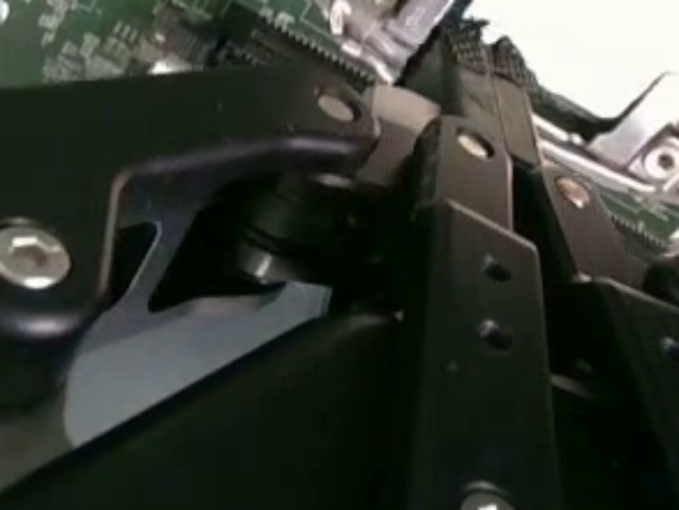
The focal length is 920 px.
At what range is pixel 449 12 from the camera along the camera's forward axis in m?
0.167

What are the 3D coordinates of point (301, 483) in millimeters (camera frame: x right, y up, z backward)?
(-3, -17, -71)

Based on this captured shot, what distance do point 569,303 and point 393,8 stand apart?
86 mm

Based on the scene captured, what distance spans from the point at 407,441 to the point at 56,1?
148 mm

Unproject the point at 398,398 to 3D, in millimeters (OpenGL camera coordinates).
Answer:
(5, -12, -77)

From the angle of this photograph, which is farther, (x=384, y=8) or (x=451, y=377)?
(x=384, y=8)

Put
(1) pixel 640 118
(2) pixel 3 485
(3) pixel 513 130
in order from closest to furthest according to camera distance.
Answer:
1. (2) pixel 3 485
2. (3) pixel 513 130
3. (1) pixel 640 118

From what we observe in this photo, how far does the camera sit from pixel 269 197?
107 millimetres

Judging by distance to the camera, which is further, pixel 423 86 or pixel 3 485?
pixel 423 86

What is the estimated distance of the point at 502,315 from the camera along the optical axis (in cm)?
8.7

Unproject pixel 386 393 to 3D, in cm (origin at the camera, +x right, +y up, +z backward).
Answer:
(0.4, -1.2, -8.1)

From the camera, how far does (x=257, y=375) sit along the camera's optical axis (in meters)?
0.078

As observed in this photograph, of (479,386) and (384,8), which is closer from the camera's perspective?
(479,386)

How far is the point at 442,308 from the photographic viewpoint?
0.083 meters

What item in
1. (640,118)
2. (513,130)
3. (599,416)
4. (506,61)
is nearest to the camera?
(599,416)

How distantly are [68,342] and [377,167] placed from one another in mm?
53

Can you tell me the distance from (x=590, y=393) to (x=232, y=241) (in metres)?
0.043

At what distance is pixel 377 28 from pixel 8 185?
4.37 inches

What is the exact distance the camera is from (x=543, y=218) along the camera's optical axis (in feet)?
0.381

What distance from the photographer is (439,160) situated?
111 mm

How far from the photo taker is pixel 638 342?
0.092 meters

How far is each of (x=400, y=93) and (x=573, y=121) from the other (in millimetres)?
66

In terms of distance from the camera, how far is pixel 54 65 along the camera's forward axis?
197mm
